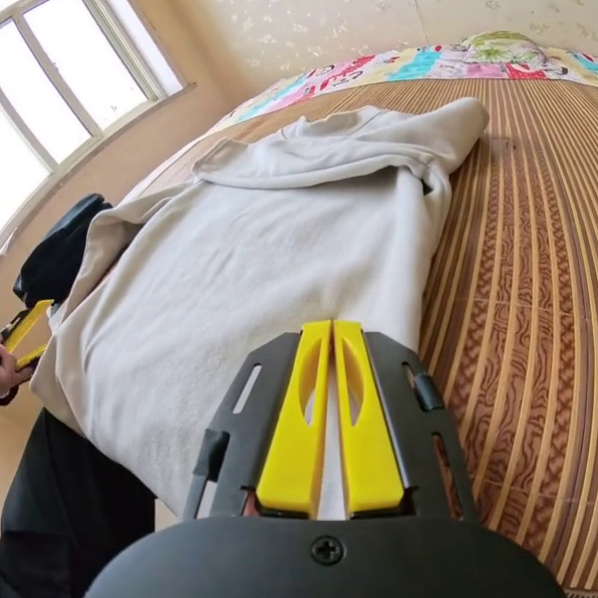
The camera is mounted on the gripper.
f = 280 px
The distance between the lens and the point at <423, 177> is 9.1 inches.
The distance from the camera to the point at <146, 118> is 56.7 inches.
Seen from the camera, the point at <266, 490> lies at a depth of 2.3 inches.
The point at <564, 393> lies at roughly 3.9 inches from the camera.
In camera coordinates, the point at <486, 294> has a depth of 6.3 inches.
